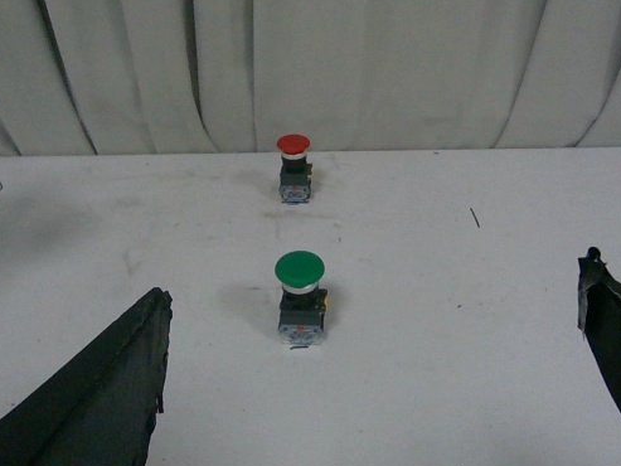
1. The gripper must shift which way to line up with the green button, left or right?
left
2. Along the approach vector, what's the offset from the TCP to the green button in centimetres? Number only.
21.0
